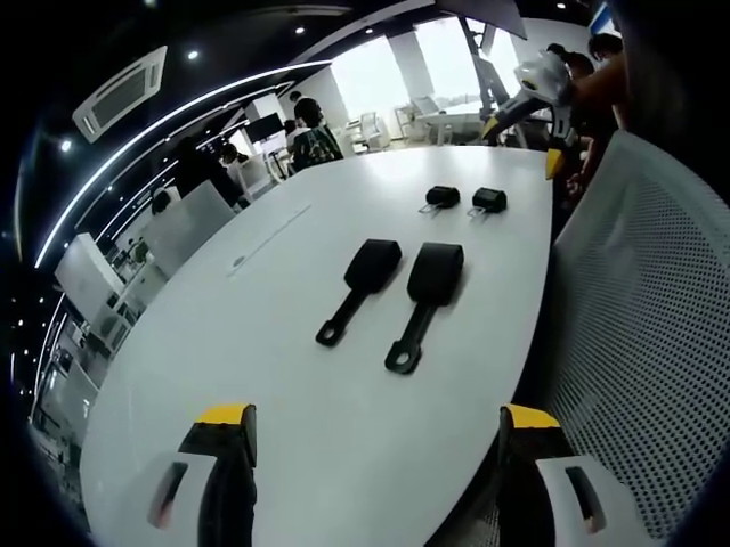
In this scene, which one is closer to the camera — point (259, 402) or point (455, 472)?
point (455, 472)

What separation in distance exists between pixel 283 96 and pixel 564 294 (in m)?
5.993

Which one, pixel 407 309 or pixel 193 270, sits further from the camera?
pixel 193 270

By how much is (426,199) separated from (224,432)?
0.445 m

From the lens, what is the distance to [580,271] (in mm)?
189

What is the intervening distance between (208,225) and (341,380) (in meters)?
1.126

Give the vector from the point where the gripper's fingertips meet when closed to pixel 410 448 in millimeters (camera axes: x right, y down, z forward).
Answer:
(23, 67, 44)

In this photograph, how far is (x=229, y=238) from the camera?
66.8 centimetres

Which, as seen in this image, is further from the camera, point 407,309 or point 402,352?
point 407,309

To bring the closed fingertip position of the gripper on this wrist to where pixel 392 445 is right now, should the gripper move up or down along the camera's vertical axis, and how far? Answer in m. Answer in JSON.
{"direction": "down", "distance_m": 0.067}

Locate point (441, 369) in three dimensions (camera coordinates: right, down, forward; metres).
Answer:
(0.058, 0.071, 0.200)

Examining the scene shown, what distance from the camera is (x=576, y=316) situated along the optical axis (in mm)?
172

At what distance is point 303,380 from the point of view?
235 mm

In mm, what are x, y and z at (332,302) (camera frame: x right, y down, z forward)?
(-56, 16, 304)

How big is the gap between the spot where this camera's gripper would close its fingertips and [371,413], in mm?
90

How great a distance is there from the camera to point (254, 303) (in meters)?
0.360

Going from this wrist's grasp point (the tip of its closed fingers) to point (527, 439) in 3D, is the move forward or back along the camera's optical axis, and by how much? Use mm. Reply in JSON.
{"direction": "back", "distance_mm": 53}

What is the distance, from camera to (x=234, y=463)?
0.056 meters

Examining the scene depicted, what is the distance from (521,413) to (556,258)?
25.4 cm

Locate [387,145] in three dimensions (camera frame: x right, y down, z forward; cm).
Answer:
(20.0, -262.2, 381.0)

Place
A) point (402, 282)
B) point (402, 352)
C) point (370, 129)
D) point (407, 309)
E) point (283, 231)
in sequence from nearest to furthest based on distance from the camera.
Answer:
point (402, 352) → point (407, 309) → point (402, 282) → point (283, 231) → point (370, 129)

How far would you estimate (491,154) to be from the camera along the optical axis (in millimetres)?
526

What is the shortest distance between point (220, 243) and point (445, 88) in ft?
13.065

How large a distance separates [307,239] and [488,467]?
0.450 m

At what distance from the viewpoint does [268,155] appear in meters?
2.977

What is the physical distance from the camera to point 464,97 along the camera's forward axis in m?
2.645

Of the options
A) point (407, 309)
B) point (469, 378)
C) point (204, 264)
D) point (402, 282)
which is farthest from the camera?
point (204, 264)
